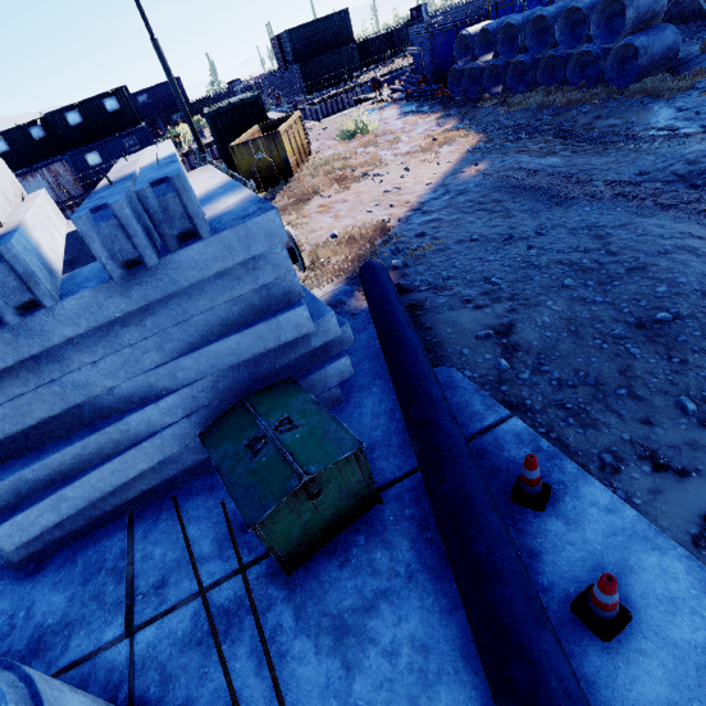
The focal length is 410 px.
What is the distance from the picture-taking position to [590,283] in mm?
5486

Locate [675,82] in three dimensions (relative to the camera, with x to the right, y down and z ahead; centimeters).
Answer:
(796, -667, 1087)

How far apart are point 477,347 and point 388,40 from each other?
154ft

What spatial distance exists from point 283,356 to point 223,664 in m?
2.67

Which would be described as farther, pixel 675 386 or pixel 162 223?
pixel 675 386

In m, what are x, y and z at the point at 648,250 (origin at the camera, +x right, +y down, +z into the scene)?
(3.83, -1.32, 5.60)

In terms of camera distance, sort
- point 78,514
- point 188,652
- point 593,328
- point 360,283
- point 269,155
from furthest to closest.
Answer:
point 269,155 > point 360,283 > point 593,328 > point 78,514 > point 188,652

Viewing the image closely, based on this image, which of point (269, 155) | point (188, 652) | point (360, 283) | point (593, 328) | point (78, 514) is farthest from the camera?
point (269, 155)

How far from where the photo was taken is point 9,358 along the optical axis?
10.3 ft

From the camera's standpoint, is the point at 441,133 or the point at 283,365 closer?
the point at 283,365

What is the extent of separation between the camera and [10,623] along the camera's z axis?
3665 mm

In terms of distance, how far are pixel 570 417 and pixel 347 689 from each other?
9.92 feet

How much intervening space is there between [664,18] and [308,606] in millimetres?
20812

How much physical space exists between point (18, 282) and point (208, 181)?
10.2 feet

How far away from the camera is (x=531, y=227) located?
7.19 meters

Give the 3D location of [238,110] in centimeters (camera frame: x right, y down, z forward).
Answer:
(-471, -988, 1693)

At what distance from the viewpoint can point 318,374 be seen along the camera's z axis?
15.1 feet

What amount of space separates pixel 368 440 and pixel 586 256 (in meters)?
4.17

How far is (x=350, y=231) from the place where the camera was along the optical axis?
9.09m

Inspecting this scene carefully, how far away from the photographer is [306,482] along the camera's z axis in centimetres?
311

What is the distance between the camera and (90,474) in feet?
12.3

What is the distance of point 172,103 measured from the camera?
45.5m

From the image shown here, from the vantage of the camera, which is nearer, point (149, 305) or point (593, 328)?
point (149, 305)
